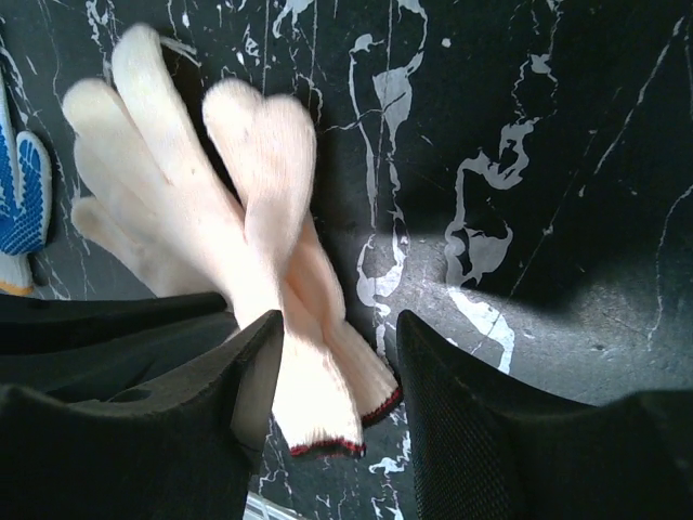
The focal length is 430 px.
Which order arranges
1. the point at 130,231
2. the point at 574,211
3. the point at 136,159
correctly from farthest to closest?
1. the point at 130,231
2. the point at 136,159
3. the point at 574,211

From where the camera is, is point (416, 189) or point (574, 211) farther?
point (416, 189)

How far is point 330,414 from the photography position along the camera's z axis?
188 millimetres

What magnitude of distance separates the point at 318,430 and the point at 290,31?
16.6 centimetres

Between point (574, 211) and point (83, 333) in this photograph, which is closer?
point (574, 211)

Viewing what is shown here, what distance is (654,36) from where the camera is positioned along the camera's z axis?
0.344ft

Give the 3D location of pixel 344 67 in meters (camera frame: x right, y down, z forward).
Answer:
(-0.001, -0.069, 0.147)

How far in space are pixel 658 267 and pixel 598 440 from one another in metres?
0.11

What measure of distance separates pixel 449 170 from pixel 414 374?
0.07 meters

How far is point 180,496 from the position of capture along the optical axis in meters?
0.06

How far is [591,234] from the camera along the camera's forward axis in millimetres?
129

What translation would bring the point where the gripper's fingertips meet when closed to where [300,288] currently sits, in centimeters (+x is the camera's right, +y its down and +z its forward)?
(-1.8, -0.9, 3.3)

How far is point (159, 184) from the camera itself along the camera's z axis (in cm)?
20.0

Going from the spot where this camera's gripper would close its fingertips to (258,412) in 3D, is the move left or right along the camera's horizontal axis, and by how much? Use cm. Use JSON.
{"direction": "left", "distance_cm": 2.0}

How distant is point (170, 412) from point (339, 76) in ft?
0.42

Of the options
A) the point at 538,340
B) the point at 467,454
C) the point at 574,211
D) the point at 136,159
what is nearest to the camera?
the point at 467,454

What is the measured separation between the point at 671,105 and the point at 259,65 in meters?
0.14

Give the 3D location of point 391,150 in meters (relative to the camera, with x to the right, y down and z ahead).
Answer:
(0.016, -0.041, 0.151)

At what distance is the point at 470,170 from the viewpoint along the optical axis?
0.14 meters

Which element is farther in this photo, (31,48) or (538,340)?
(31,48)

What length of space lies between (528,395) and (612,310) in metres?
0.08

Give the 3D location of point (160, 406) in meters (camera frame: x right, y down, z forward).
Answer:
(-0.029, 0.022, 0.064)

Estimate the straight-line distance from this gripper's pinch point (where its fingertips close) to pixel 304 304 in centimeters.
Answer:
3.8

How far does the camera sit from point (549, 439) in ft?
0.15

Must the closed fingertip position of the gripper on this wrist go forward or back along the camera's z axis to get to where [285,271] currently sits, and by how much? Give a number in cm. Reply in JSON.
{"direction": "forward", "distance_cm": 2.5}

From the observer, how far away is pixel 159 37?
0.593 feet

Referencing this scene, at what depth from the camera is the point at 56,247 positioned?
307mm
